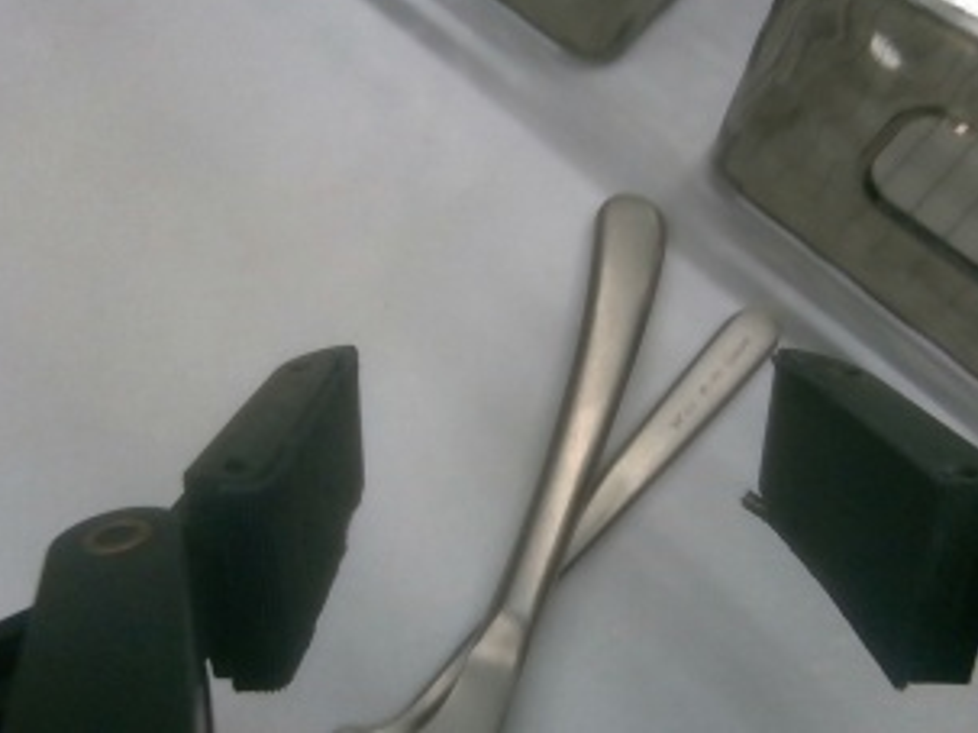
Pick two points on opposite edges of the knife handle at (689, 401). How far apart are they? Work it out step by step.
True span ≈ 7.0 cm
Opposite edges: (575, 525), (766, 319)
Span in pixels = √((766 - 575)² + (525 - 319)²) = 281 px
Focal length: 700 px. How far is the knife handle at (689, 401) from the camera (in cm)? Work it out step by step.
Depth = focal length × true span / span in pixels = 700 × 7.0 / 281 = 17.4 cm
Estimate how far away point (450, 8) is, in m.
0.20
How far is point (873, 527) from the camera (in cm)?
7.6
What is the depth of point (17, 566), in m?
0.17
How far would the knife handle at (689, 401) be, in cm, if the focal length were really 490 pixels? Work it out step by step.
Depth = focal length × true span / span in pixels = 490 × 7.0 / 281 = 12.2 cm
